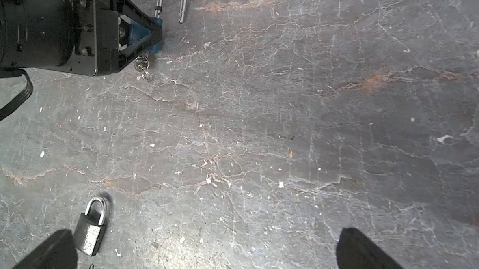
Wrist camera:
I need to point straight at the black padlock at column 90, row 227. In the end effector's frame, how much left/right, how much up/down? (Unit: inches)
4.6 in left; 5.9 in down
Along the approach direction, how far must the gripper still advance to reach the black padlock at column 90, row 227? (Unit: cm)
13.0 cm
